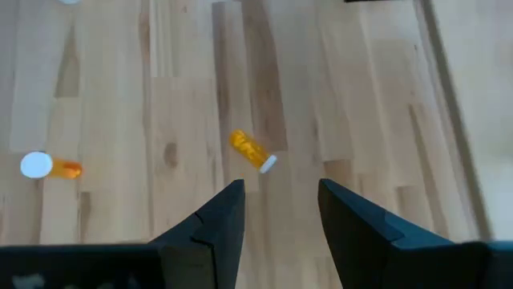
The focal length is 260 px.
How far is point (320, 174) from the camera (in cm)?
34.2
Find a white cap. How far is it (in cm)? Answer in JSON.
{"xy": [36, 164], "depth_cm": 26.3}
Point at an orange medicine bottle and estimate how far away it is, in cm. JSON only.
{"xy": [262, 160], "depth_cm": 33.5}
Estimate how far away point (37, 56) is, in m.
0.35
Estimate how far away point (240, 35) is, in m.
0.37
